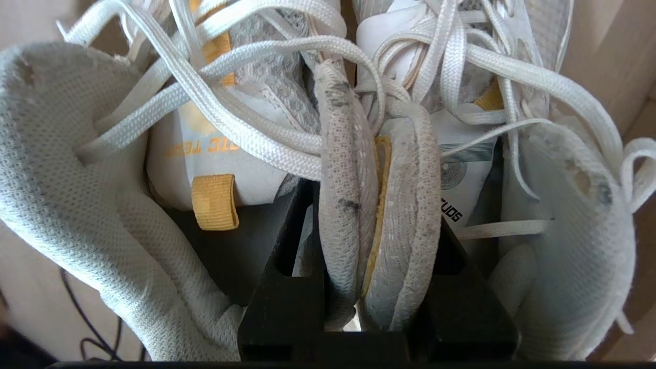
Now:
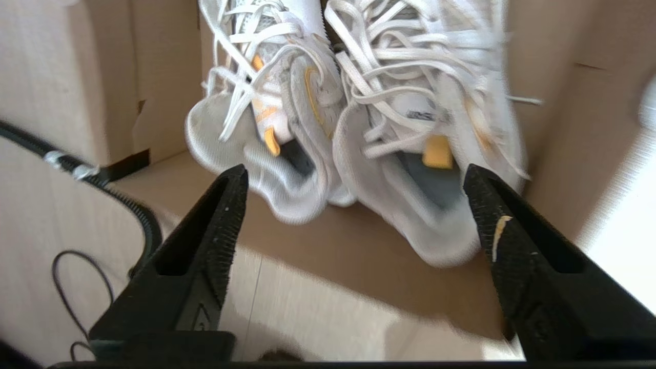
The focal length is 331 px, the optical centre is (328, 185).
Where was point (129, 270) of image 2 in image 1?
hidden
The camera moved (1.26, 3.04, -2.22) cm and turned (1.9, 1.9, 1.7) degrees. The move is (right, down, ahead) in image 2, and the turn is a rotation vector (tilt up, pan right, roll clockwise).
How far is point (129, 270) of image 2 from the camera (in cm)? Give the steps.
In image 1: hidden, so can't triangulate
Estimated depth ~ 53.6 cm
